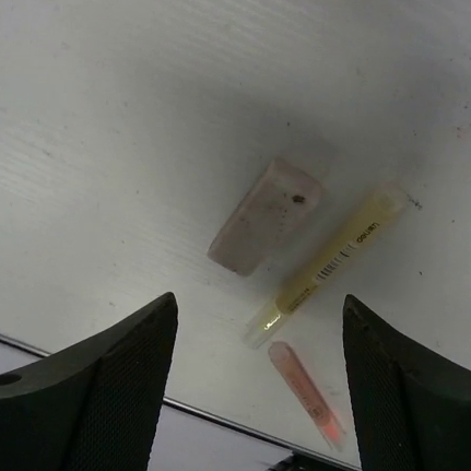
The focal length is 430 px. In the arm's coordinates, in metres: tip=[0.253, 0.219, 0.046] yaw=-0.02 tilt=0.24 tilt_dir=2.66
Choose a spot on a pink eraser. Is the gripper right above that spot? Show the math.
Pink eraser: pixel (266, 215)
Spot straight below the gripper: (275, 250)
Gap right in the picture: about -0.003 m
Gap up in the picture: about 0.018 m
Picture right, in the arm's axes = (cos(yaw), sin(yaw)) = (cos(-0.02), sin(-0.02)) = (1.000, -0.020)
Picture up, in the arm's axes = (-sin(yaw), cos(yaw)) = (0.020, 1.000)
Move = gap right * picture right + gap up * picture up = -0.003 * (1.000, -0.020) + 0.018 * (0.020, 1.000) = (-0.003, 0.018) m
New position = tip + move = (0.253, 0.219) + (-0.003, 0.018) = (0.250, 0.237) m
Distance to move = sqrt((-0.003)^2 + 0.018^2) = 0.018 m
Lined up (within 0.02 m)? 0.018 < 0.02, so yes
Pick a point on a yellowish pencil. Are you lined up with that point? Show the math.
Yellowish pencil: pixel (326, 266)
Spot straight below the gripper: (275, 250)
Gap right in the picture: about 0.020 m
Gap up in the picture: about -0.007 m
Picture right, in the arm's axes = (cos(yaw), sin(yaw)) = (cos(-0.02), sin(-0.02)) = (1.000, -0.020)
Picture up, in the arm's axes = (-sin(yaw), cos(yaw)) = (0.020, 1.000)
Move = gap right * picture right + gap up * picture up = 0.020 * (1.000, -0.020) + (-0.007) * (0.020, 1.000) = (0.020, -0.007) m
New position = tip + move = (0.253, 0.219) + (0.020, -0.007) = (0.273, 0.212) m
Distance to move = sqrt(0.020^2 + (-0.007)^2) = 0.021 m
Lined up (within 0.02 m)? 0.021 >= 0.02, so no
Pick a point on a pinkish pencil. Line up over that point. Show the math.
Pinkish pencil: pixel (307, 393)
Spot straight below the gripper: (275, 250)
Gap right in the picture: about 0.018 m
Gap up in the picture: about -0.125 m
Picture right, in the arm's axes = (cos(yaw), sin(yaw)) = (cos(-0.02), sin(-0.02)) = (1.000, -0.020)
Picture up, in the arm's axes = (-sin(yaw), cos(yaw)) = (0.020, 1.000)
Move = gap right * picture right + gap up * picture up = 0.018 * (1.000, -0.020) + (-0.125) * (0.020, 1.000) = (0.015, -0.125) m
New position = tip + move = (0.253, 0.219) + (0.015, -0.125) = (0.268, 0.094) m
Distance to move = sqrt(0.015^2 + (-0.125)^2) = 0.126 m
Already lined up (within 0.02 m)? 0.126 >= 0.02, so no
